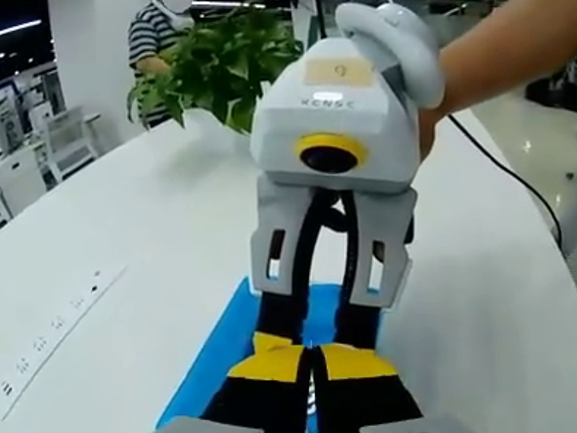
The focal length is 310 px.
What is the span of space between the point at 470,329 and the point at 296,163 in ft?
0.763

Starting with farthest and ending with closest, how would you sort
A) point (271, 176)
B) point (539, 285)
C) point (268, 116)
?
point (539, 285) → point (271, 176) → point (268, 116)

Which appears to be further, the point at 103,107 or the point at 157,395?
the point at 103,107

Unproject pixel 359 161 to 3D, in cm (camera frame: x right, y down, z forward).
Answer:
(2.8, -2.2, 11.8)

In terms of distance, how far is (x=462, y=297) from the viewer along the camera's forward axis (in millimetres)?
269

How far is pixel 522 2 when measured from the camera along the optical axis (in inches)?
5.63

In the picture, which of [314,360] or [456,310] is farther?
[456,310]

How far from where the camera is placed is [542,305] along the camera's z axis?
22.9 cm

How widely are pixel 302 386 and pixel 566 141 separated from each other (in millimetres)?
3993

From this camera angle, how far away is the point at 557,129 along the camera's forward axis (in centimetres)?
269.4

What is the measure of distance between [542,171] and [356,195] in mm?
2755

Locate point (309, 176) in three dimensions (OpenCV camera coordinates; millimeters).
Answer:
(10, -19, 148)

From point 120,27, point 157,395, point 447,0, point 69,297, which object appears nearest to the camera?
point 157,395

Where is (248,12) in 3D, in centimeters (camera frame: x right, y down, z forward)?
(-9.6, -44.6, 56.9)

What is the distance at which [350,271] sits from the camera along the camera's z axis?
0.504 feet

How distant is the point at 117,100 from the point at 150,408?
3052 millimetres

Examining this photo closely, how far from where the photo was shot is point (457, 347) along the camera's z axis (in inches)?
8.85

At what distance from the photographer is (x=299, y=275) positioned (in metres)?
0.160

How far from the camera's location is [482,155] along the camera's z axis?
538 millimetres

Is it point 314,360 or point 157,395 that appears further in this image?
point 157,395

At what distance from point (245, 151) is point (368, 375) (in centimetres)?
67.7

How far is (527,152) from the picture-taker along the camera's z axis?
2.241 meters

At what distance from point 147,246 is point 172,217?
79 millimetres
